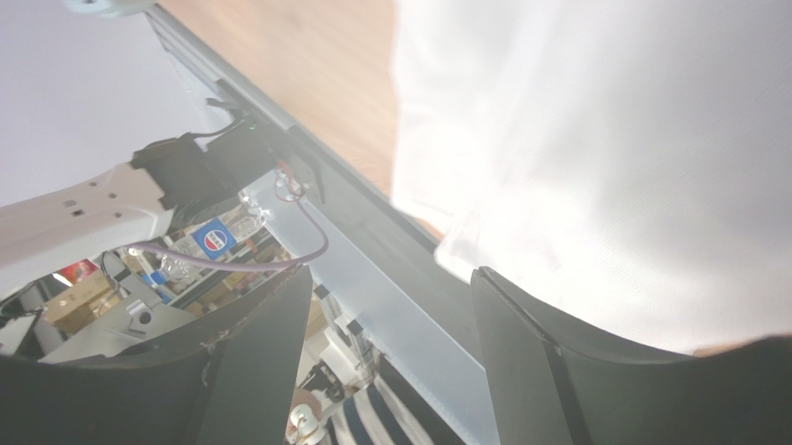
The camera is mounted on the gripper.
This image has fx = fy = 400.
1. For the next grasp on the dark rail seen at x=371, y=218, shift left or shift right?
Left
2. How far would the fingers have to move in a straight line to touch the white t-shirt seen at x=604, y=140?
9.2 centimeters
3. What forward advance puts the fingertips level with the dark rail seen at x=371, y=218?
16.4 centimeters
